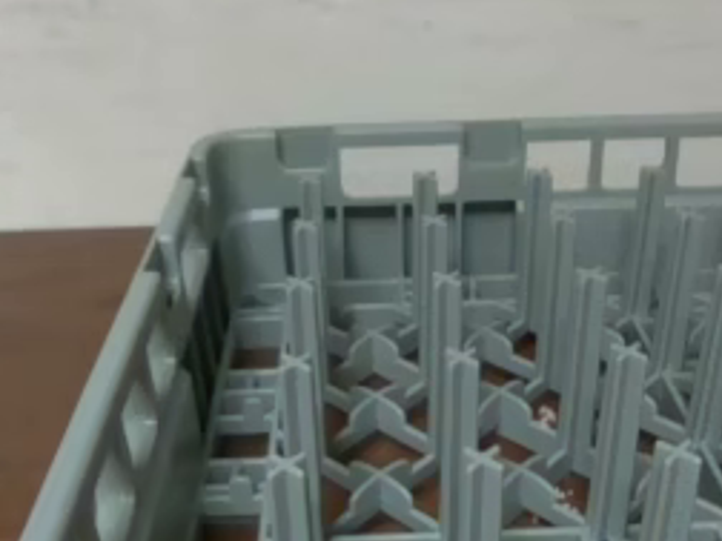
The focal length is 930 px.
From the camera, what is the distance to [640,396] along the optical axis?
298 mm

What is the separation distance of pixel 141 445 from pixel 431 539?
4.09 inches

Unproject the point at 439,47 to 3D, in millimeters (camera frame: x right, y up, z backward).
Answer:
(47, 131, -563)

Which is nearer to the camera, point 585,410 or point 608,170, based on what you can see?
point 585,410

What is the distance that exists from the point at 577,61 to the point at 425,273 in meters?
0.191

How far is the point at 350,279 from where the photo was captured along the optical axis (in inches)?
19.10

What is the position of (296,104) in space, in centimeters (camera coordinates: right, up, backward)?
(-3.9, 10.0, -58.0)

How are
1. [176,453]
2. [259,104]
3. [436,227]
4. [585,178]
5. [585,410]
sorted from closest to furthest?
[176,453], [585,410], [436,227], [585,178], [259,104]

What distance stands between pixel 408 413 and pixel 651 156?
20.7 cm

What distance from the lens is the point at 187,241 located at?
39.7cm

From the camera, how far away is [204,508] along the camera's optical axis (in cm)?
34.9

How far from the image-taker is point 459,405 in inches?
11.65

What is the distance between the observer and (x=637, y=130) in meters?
0.456

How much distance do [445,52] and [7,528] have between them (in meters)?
0.361

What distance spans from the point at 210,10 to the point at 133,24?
4.7 cm

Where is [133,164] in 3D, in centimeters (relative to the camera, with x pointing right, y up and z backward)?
(-14.4, 6.6, -59.9)

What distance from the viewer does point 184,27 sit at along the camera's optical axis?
56.2 cm

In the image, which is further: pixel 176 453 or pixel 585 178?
pixel 585 178

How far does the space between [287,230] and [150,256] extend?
152 millimetres

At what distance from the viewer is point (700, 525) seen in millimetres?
324

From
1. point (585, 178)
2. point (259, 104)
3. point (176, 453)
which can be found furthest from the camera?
point (259, 104)

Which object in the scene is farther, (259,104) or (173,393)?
(259,104)

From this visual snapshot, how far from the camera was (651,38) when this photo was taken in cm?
55.7
